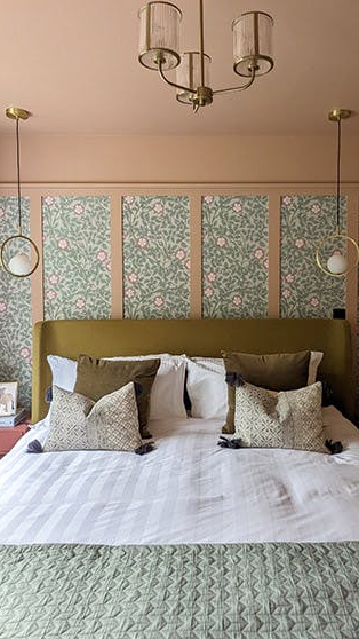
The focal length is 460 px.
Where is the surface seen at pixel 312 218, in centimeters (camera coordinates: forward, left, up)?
(302, -89, 68)

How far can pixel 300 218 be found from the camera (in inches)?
119

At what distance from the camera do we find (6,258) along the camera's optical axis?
3.08 meters

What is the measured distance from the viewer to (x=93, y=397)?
2499mm

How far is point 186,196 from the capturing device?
303 centimetres

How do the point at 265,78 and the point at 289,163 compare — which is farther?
the point at 289,163

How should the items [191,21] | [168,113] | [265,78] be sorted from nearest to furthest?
[191,21]
[265,78]
[168,113]

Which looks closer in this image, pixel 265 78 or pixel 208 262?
pixel 265 78

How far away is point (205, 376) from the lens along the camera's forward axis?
108 inches

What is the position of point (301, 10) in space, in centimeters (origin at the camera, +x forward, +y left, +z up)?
(156, -43, 109)

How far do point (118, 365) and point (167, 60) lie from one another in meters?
1.72

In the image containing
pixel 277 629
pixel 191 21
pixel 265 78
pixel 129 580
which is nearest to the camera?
pixel 277 629

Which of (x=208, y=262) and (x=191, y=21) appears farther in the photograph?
(x=208, y=262)

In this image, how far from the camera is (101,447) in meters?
2.28

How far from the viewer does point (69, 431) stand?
2291 millimetres

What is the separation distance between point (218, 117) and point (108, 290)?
1.29 m

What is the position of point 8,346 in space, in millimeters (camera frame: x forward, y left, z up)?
(3134, 1134, -174)

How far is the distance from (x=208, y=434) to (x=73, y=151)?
1.99 meters

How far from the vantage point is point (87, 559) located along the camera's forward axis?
140 centimetres

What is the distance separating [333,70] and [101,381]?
1915 mm

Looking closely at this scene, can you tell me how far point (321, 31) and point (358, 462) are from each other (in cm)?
179

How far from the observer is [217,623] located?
1.12 metres

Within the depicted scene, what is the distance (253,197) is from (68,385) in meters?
1.67
